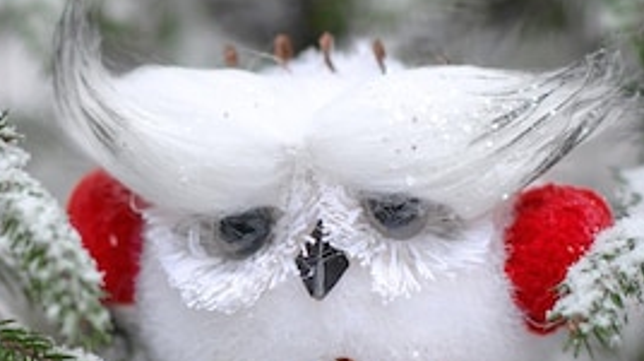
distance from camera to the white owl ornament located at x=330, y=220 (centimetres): 31.9
